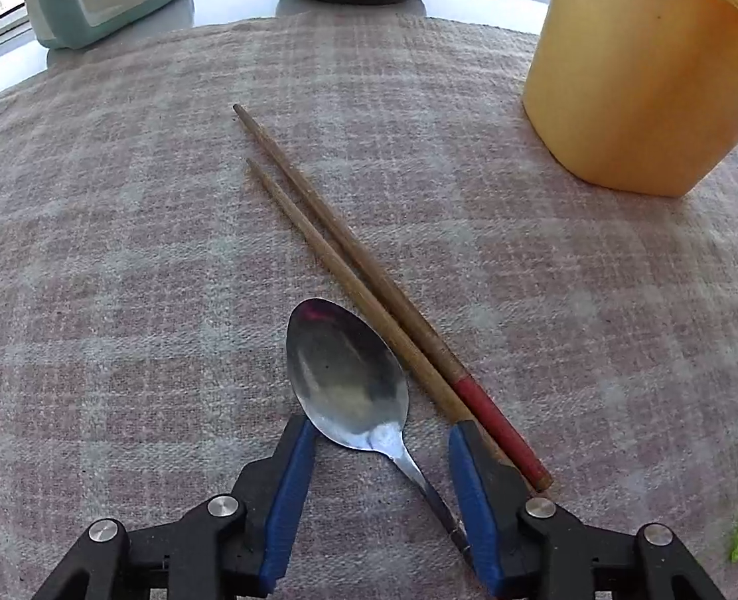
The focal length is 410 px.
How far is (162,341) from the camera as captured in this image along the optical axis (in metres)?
0.133

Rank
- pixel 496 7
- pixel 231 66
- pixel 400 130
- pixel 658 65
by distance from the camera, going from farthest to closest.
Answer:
pixel 496 7, pixel 231 66, pixel 400 130, pixel 658 65

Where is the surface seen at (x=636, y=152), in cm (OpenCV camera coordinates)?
(13.5, -7.7, 16.6)

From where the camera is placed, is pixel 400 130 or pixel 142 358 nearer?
pixel 142 358

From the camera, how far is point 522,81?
23.7 cm

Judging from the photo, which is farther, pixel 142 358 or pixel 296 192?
pixel 296 192

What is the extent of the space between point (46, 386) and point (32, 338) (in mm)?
24

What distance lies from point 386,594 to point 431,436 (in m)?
0.054

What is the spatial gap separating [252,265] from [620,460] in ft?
0.523

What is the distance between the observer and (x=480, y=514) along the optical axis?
0.074 meters

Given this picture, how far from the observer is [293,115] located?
194 mm

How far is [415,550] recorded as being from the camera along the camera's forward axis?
0.355 ft

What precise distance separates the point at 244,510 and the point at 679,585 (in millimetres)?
87

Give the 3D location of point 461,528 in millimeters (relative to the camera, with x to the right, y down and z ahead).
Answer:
(29, 71, 111)

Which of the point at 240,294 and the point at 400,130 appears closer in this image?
the point at 240,294

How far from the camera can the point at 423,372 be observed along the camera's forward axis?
0.132 meters

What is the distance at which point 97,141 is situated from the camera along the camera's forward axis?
0.589 feet

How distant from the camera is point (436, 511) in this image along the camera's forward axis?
0.114m

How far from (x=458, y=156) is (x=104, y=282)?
0.558 ft

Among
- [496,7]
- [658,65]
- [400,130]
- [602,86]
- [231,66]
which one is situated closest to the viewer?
[658,65]

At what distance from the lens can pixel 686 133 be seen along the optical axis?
0.145 meters

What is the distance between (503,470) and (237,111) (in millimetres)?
198

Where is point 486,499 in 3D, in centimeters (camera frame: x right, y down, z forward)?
(2.5, 4.2, 7.7)
